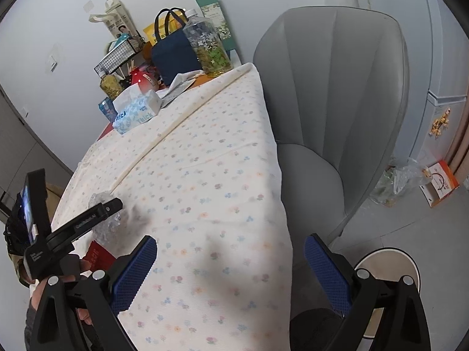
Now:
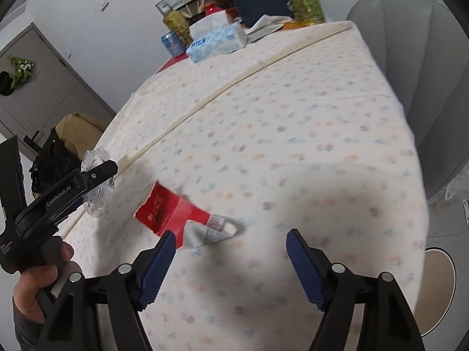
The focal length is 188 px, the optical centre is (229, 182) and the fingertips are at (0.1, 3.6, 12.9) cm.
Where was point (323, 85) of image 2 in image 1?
[199, 149]
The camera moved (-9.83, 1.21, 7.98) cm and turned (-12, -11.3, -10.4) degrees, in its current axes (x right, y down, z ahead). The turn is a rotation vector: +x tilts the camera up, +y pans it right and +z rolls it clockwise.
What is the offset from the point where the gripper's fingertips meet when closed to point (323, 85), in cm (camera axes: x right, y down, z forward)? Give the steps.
Match in image 1: (199, 149)
Lens distortion: too large to triangulate
Depth ≈ 19.8 cm
Right of the camera ≈ 12.2 cm
Down from the camera ≈ -12.7 cm
Offset = (right, down, depth) - fingertips = (12.2, -12.7, 19.8) - (0.1, 3.6, 12.9) = (12.1, -16.3, 6.9) cm
If I closed now, would that point be between the fingertips? no
